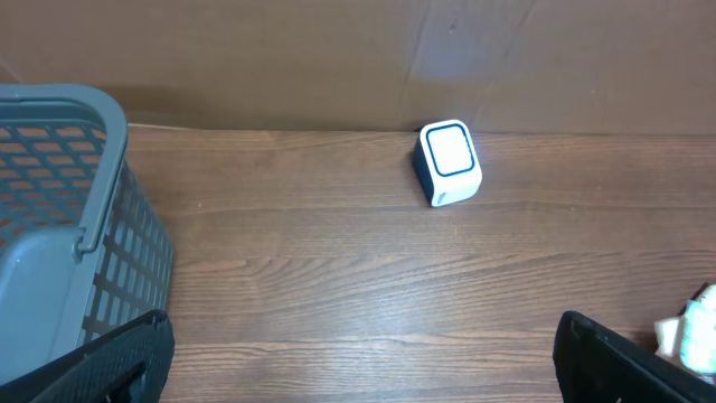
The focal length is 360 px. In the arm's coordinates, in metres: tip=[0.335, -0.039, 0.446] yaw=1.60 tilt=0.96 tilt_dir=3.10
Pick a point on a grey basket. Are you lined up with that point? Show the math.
Grey basket: at (87, 250)
Where the gripper would land if lowered straight down: (322, 387)
Gap right in the image ≈ -0.201 m
Gap up in the image ≈ 0.088 m
Image right, in the arm's axes = (cos(yaw), sin(yaw)) = (cos(1.60), sin(1.60)) = (-0.029, 1.000)
Image up, in the arm's axes = (-sin(yaw), cos(yaw)) = (-1.000, -0.029)
Move = gap right × image right + gap up × image up = -0.201 × (-0.029, 1.000) + 0.088 × (-1.000, -0.029) = (-0.082, -0.204) m
Goal = tip + move = (0.335, -0.039) + (-0.082, -0.204) = (0.253, -0.243) m
Length of the move = √((-0.082)² + (-0.204)²) = 0.220 m
Lined up (within 0.02 m)? 0.220 ≥ 0.02, so no
